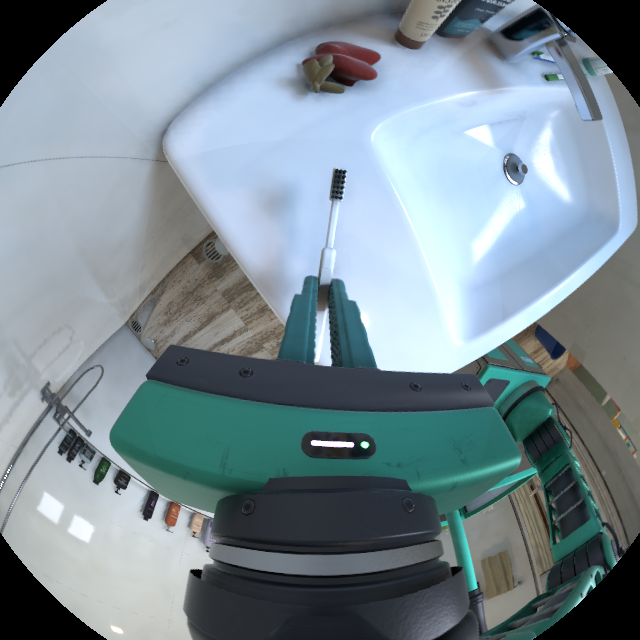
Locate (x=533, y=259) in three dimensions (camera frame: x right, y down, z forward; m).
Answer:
(0.387, -0.110, 0.282)

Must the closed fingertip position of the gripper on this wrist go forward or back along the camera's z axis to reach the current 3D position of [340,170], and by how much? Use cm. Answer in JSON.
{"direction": "back", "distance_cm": 6.4}

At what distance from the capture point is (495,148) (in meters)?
0.229

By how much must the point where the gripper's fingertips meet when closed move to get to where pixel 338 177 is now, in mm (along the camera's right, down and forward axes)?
(11, -79, -57)

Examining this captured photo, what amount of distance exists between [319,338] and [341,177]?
0.476ft

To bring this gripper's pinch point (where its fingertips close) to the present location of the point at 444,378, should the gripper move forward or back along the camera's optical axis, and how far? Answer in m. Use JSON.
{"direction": "back", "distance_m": 0.126}

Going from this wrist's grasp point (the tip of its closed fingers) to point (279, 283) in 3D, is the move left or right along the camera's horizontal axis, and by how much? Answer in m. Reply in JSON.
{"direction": "left", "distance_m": 0.047}

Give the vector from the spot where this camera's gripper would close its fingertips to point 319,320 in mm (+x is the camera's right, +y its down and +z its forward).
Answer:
(-3, 28, 4)

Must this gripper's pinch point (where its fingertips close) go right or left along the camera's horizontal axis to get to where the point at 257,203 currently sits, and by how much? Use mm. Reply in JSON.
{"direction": "left", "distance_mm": 65}

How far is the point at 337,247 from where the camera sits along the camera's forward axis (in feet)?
0.753

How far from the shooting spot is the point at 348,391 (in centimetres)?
7.1

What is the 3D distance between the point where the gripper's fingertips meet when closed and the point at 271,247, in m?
0.075

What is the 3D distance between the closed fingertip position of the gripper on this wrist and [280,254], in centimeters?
6.6

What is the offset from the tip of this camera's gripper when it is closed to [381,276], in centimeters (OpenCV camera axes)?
(6.5, -2.0, 3.8)

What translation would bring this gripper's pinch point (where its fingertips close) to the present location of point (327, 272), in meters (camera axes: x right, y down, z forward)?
(0.004, -0.012, -0.018)

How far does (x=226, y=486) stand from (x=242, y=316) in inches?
50.75

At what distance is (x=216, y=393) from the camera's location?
6.2cm

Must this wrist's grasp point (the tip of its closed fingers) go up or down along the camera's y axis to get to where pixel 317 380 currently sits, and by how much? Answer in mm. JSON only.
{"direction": "down", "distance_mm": 47}

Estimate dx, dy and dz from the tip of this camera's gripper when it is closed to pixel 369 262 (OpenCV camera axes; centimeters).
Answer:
(5.0, -3.4, 3.0)

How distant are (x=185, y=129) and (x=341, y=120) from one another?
16.5cm
